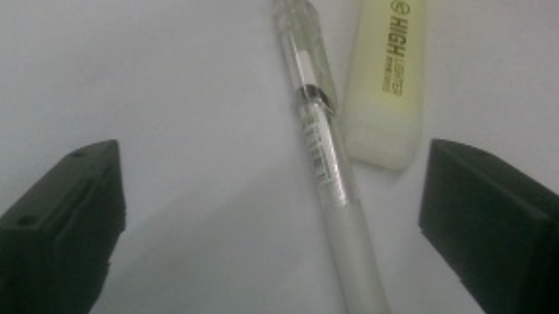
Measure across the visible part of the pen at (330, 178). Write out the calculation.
Physical size ≈ 1.0 cm
Edge pixels: (317, 182), (349, 173)
Size in pixels = √((349 - 317)² + (182 - 173)²) = 33 px
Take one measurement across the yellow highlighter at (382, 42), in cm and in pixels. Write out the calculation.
Physical size ≈ 2.4 cm
Edge pixels: (355, 41), (424, 44)
Size in pixels = √((424 - 355)² + (44 - 41)²) = 69 px
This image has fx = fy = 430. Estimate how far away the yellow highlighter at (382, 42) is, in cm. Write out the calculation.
Depth = focal length · physical size / size in pixels = 430 · 2.4 / 69 = 15.0 cm
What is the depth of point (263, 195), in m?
0.135
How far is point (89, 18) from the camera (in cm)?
16.0
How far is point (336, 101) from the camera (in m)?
0.152
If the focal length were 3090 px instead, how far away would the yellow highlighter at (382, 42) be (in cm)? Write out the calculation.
Depth = focal length · physical size / size in pixels = 3090 · 2.4 / 69 = 107.5 cm
